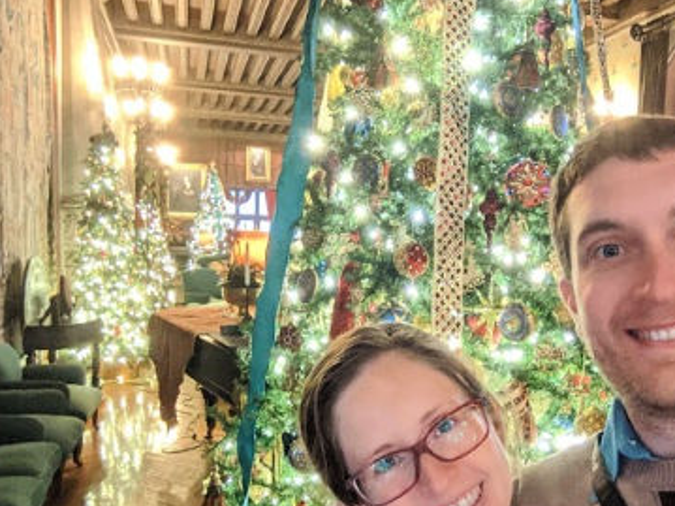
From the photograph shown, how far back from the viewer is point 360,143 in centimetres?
223

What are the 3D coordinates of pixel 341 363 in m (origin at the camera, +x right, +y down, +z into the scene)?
(0.01, 0.22, 1.20)

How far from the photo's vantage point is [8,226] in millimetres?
5732

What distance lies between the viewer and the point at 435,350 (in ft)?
4.12

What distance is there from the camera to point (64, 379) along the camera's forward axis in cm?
558

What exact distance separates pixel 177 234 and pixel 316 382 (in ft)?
59.6

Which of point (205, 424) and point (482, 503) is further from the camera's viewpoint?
point (205, 424)

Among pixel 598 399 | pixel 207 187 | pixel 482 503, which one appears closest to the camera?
pixel 482 503

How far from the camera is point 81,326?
635 centimetres

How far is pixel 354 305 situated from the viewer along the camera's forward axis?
2.22 m

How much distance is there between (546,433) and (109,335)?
695 cm

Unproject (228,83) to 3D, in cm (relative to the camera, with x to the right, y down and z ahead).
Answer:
(-248, -394, 1566)

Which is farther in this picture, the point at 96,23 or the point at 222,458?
the point at 96,23

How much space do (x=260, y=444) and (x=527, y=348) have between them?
103 centimetres

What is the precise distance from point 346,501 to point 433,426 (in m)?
0.22

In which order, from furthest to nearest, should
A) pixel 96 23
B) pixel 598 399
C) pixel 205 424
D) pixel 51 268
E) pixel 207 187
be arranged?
pixel 207 187, pixel 96 23, pixel 51 268, pixel 205 424, pixel 598 399

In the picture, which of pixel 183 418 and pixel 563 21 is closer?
pixel 563 21

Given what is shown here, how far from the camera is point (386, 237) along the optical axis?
2.22 m

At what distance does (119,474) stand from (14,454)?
1.37 m

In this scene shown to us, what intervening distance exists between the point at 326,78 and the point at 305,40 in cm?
17

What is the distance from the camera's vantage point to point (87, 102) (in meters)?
8.86

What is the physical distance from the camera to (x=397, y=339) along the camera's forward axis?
125cm

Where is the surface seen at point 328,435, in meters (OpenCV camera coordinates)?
(-0.02, 0.35, 1.18)
